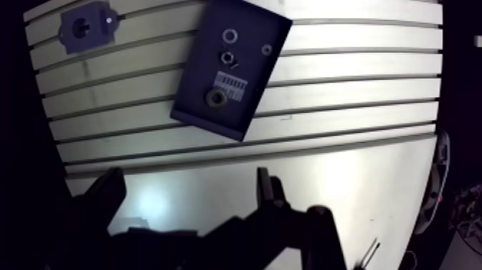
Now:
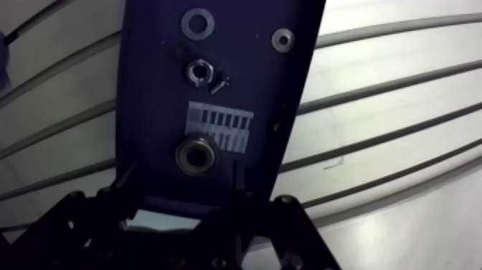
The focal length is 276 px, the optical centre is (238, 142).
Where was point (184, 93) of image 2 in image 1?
[217, 66]
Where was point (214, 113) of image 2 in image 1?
[229, 79]
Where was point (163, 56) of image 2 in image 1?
[210, 47]
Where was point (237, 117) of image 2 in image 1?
[239, 82]
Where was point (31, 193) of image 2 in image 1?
[101, 112]
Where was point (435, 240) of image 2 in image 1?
[357, 193]
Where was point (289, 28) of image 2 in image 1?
[270, 44]
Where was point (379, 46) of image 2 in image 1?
[316, 59]
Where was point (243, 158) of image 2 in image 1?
[239, 104]
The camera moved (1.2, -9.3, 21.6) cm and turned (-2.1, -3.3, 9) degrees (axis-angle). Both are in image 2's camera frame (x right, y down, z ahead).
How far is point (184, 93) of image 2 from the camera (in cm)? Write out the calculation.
Match in image 1: (217, 66)
Lens distortion: small
Corrected for the turn = (217, 66) rotated by (2.1, 3.3, -9) degrees = (220, 58)
Disparity in x = 220 - 184 = 36 px
Pixels from centre = 220 - 238 = -18 px
Depth = (focal length * move right - pixels from centre * move ahead) / disparity = (276 * 1.2 - (-18) * 21.6) / 36 = (331.2 - (-388.8)) / 36 = 720 / 36 = 20.0 cm
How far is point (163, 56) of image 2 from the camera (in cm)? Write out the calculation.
Match in image 1: (210, 47)
Lens distortion: too large to triangulate
Estimated depth ~ 18.9 cm
